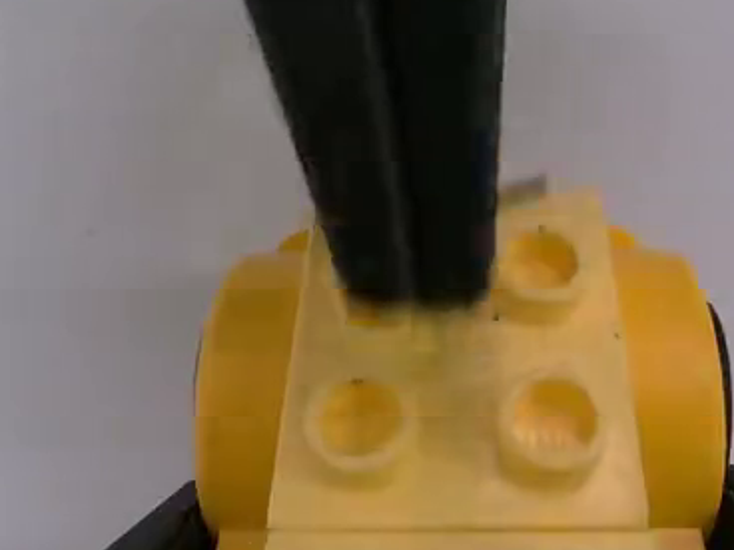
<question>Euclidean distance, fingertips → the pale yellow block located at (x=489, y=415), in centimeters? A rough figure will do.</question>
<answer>3 cm.</answer>
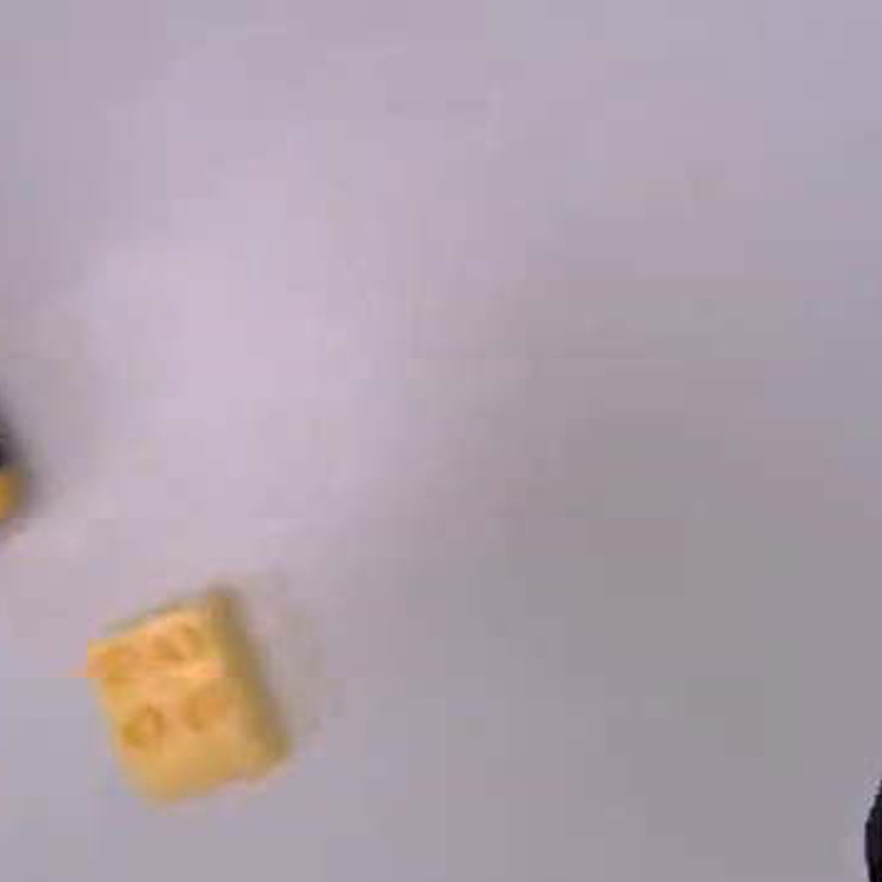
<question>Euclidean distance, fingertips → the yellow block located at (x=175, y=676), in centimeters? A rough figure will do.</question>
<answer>15 cm.</answer>
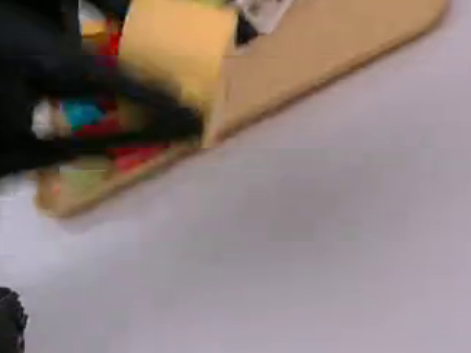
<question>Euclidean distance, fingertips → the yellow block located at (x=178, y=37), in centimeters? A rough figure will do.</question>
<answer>10 cm.</answer>
